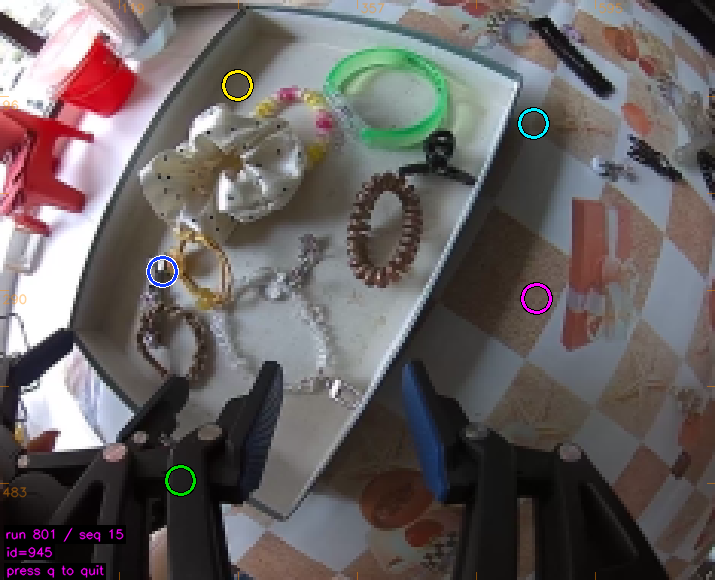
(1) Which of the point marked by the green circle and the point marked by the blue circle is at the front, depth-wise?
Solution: The point marked by the green circle
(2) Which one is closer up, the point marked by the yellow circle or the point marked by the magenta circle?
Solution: The point marked by the magenta circle
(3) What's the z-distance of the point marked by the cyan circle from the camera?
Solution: Approximately 0.174 m
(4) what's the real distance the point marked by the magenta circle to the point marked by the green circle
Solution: Approximately 0.185 m
